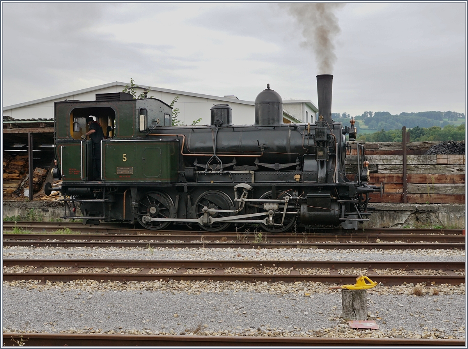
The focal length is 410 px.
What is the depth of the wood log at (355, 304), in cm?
429.7
